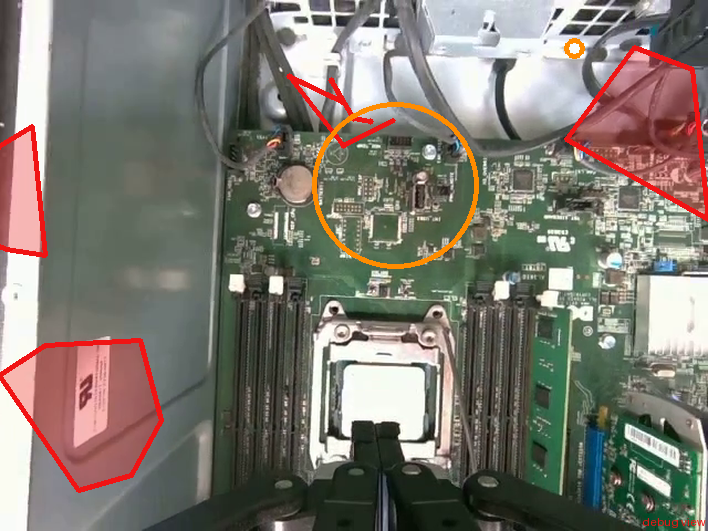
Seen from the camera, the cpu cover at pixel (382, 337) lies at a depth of 0.233 meters.
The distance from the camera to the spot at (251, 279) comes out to 0.224 meters.
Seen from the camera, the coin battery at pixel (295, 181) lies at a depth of 0.235 meters.
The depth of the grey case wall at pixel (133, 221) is 0.152 meters.
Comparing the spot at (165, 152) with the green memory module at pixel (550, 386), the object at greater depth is the green memory module at pixel (550, 386).
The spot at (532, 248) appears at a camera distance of 0.238 meters.
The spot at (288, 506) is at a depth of 0.103 meters.
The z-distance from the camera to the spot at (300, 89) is 0.257 meters.
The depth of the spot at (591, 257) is 0.237 meters.
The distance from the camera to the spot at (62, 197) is 0.115 meters.
